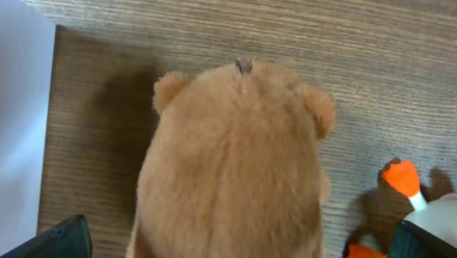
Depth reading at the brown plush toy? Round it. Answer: Around 9 cm.
